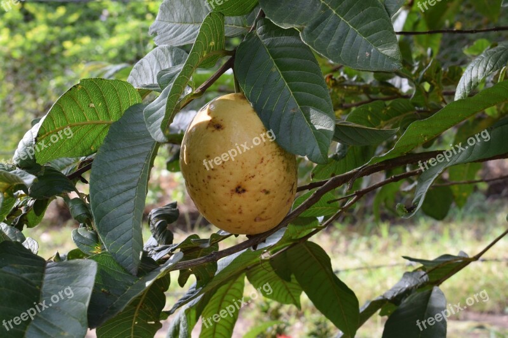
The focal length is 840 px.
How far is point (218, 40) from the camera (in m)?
0.545
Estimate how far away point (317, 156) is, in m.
0.512
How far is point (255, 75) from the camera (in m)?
0.545
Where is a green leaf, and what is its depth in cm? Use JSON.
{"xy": [123, 187], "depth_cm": 52.4}
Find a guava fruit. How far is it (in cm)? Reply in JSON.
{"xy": [237, 167], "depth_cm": 55.1}
